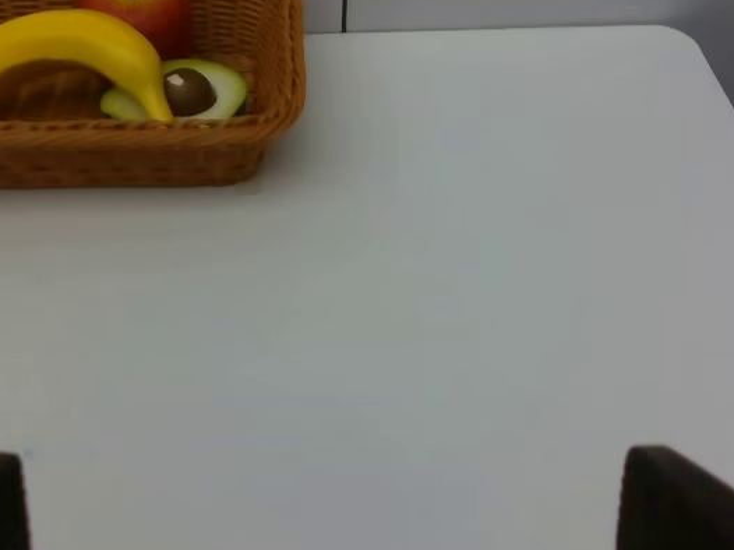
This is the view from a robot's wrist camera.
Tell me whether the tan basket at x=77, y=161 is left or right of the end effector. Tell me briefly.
Should be left.
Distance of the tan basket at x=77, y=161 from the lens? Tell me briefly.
Close to 48.0cm.
